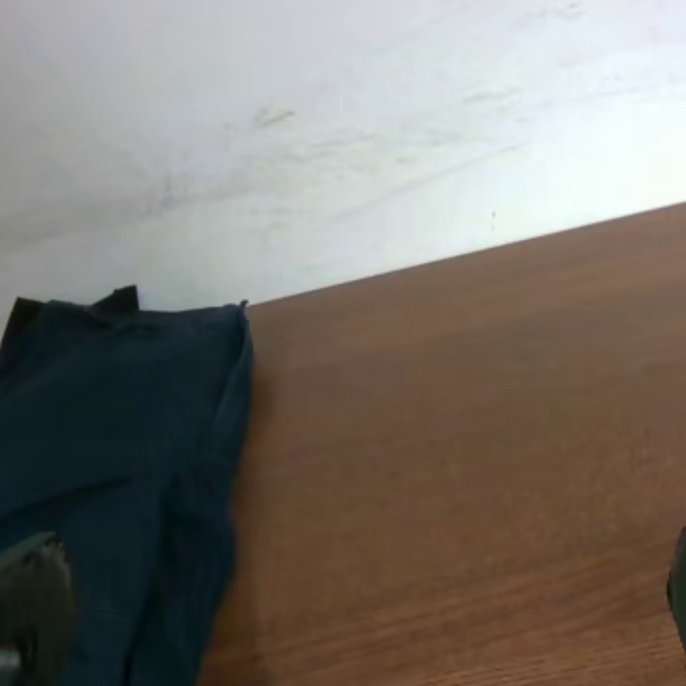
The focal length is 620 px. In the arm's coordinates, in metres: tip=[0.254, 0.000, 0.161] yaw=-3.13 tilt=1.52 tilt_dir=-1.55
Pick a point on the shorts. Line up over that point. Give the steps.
Shorts: pixel (50, 475)
Where the gripper would land: below the picture
Gap right in the picture ~ -0.211 m
Gap up in the picture ~ 0.198 m
Picture right, in the arm's axes = (cos(yaw), sin(yaw)) = (cos(-3.13), sin(-3.13)) = (-1.000, -0.012)
Picture up, in the arm's axes = (-sin(yaw), cos(yaw)) = (0.012, -1.000)
Move = gap right * picture right + gap up * picture up = -0.211 * (-1.000, -0.012) + 0.198 * (0.012, -1.000) = (0.213, -0.195) m
New position = tip + move = (0.254, 0.000) + (0.213, -0.195) = (0.467, -0.195) m
Distance to move = sqrt(0.213**2 + (-0.195)**2) = 0.289 m
Already lined up (within 0.02 m)? 0.289 >= 0.02, so no
